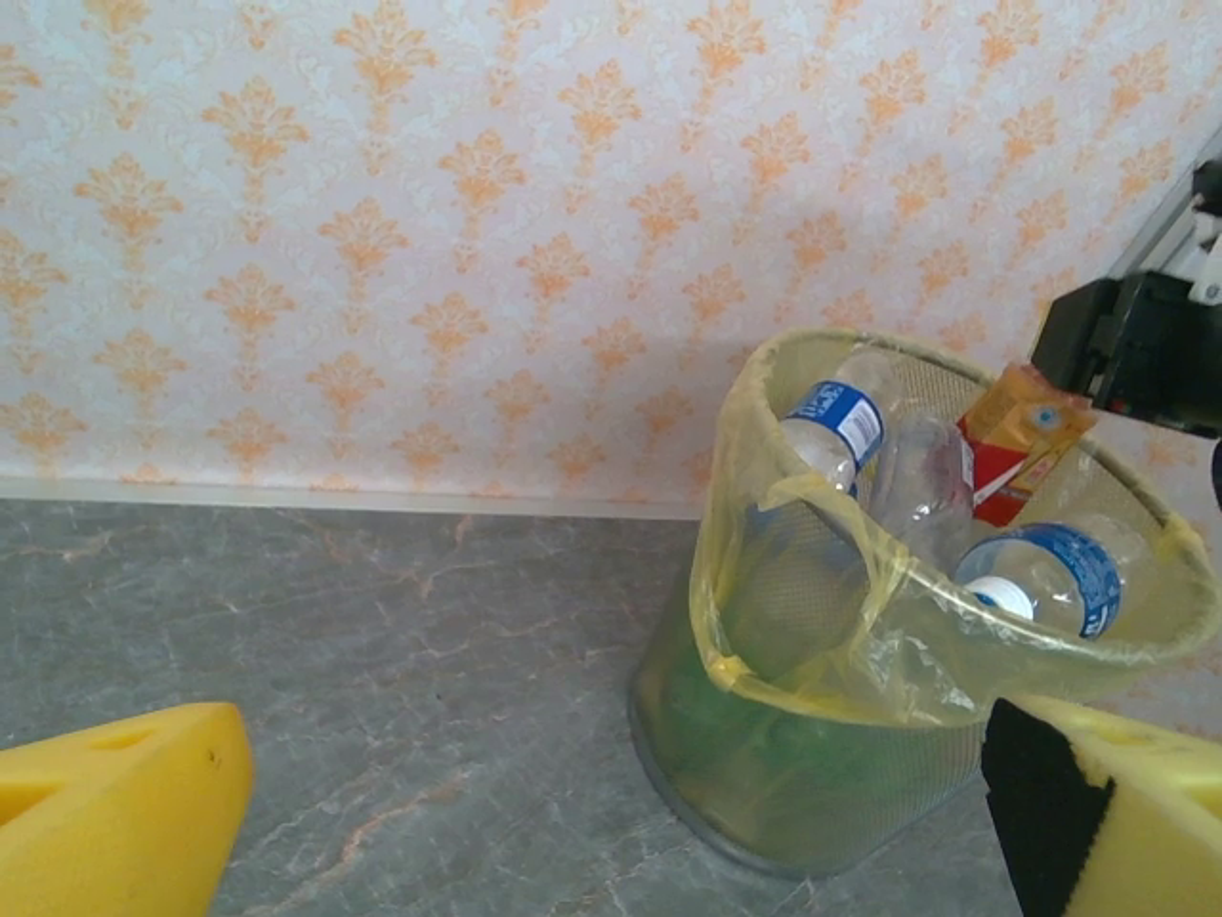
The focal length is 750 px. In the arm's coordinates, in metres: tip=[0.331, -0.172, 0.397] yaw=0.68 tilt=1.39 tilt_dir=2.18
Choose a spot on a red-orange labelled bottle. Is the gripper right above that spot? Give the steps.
Red-orange labelled bottle: pixel (1016, 440)
Spot straight below the gripper: below the picture
Gap right in the picture: about 0.274 m
Gap up in the picture: about 0.298 m
Picture right, in the arm's axes = (cos(yaw), sin(yaw)) = (cos(0.68), sin(0.68)) = (0.778, 0.629)
Picture up, in the arm's axes = (-sin(yaw), cos(yaw)) = (-0.629, 0.778)
Move = gap right * picture right + gap up * picture up = 0.274 * (0.778, 0.629) + 0.298 * (-0.629, 0.778) = (0.026, 0.404) m
New position = tip + move = (0.331, -0.172) + (0.026, 0.404) = (0.357, 0.232) m
Length of the move = sqrt(0.026^2 + 0.404^2) = 0.405 m
Lined up (within 0.02 m)? 0.405 >= 0.02, so no
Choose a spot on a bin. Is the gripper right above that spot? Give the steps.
Bin: pixel (841, 746)
Spot straight below the gripper: below the picture
Gap right in the picture: about 0.201 m
Gap up in the picture: about 0.169 m
Picture right, in the arm's axes = (cos(yaw), sin(yaw)) = (cos(0.68), sin(0.68)) = (0.778, 0.629)
Picture up, in the arm's axes = (-sin(yaw), cos(yaw)) = (-0.629, 0.778)
Move = gap right * picture right + gap up * picture up = 0.201 * (0.778, 0.629) + 0.169 * (-0.629, 0.778) = (0.050, 0.258) m
New position = tip + move = (0.331, -0.172) + (0.050, 0.258) = (0.381, 0.086) m
Length of the move = sqrt(0.050^2 + 0.258^2) = 0.263 m
Lined up (within 0.02 m)? 0.263 >= 0.02, so no
